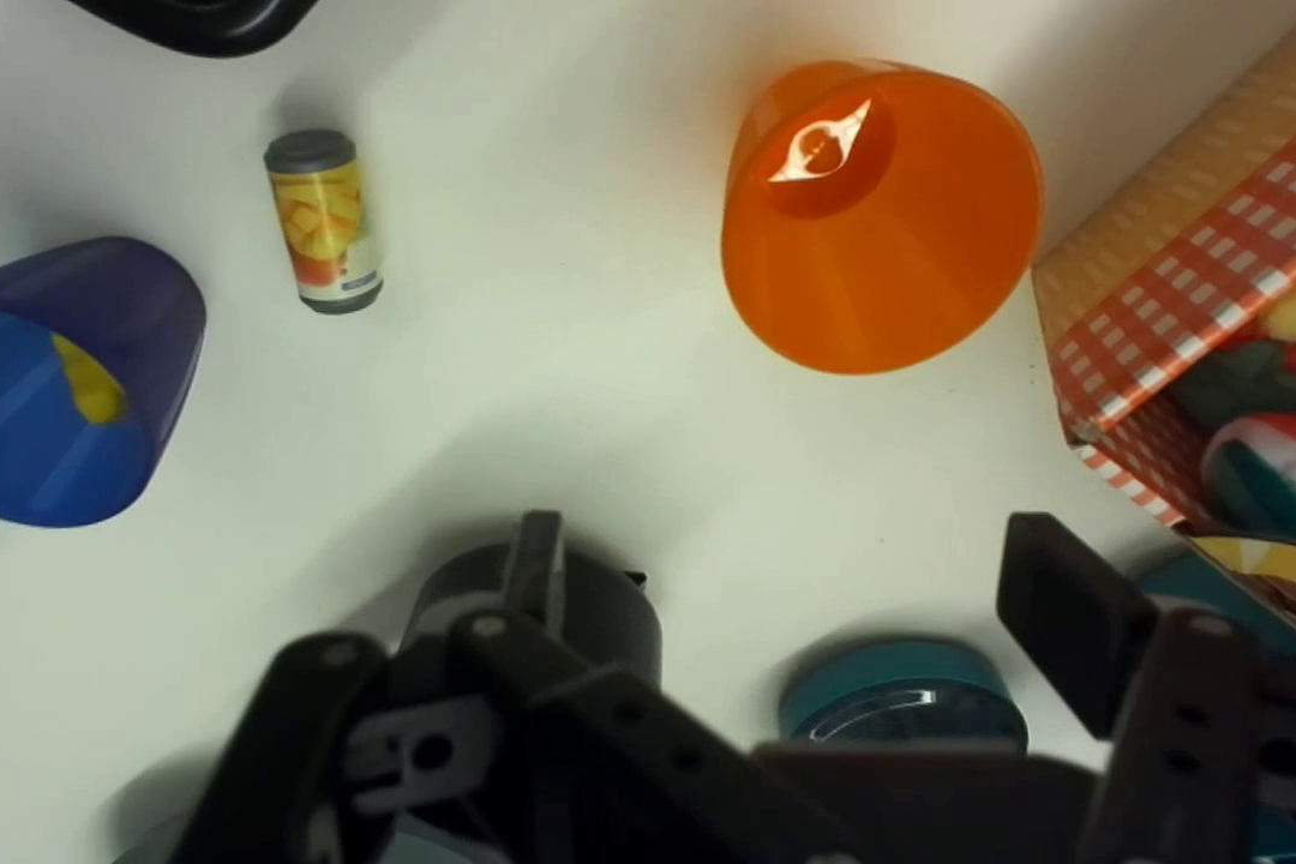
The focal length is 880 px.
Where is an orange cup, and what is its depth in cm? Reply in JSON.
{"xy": [886, 178], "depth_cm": 27.3}
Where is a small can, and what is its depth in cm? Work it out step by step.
Location: (310, 157)
Endpoints: (305, 131), (344, 313)
Size in the image = √((344 − 305)² + (313 − 131)²) = 186 px
Real size ≈ 5.6 cm
Depth = focal length × real size ÷ size in the image = 880 × 5.6 ÷ 186 = 26.5 cm
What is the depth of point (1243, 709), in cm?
9.3
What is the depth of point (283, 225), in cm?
27.4
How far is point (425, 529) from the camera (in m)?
0.38
